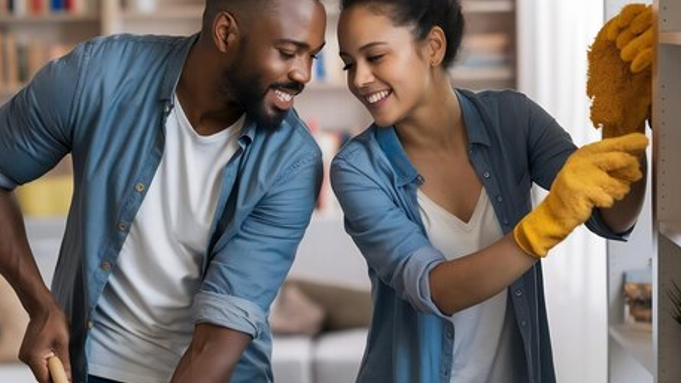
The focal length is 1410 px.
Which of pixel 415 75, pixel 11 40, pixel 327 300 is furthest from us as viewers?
pixel 11 40

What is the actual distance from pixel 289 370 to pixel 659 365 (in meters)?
2.40

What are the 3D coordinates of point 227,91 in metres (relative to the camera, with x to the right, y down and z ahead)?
(-0.18, -0.16, 2.22)

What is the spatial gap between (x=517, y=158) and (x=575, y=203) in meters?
0.36

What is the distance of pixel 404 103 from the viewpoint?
6.94 feet

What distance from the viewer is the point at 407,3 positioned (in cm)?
215

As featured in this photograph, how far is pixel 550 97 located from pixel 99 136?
2.83m

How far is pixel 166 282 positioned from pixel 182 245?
0.07 m

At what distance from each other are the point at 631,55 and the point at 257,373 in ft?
2.66

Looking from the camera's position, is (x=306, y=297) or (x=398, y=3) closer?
(x=398, y=3)

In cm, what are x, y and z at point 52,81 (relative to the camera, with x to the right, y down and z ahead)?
(-47, -18, 229)

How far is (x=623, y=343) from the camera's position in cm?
270

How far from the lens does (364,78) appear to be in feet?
6.85

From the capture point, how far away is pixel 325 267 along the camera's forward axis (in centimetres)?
546

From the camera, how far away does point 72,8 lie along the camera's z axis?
6242mm

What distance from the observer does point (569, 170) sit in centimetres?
190

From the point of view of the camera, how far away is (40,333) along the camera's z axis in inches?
90.7

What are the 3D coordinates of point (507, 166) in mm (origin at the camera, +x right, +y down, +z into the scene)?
(259, -39, 2202)

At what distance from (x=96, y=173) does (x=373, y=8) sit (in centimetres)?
54

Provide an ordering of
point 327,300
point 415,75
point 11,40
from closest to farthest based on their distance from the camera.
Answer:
point 415,75 → point 327,300 → point 11,40

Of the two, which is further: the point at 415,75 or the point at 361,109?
the point at 361,109

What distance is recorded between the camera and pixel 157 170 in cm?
228

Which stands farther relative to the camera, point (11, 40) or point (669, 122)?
point (11, 40)
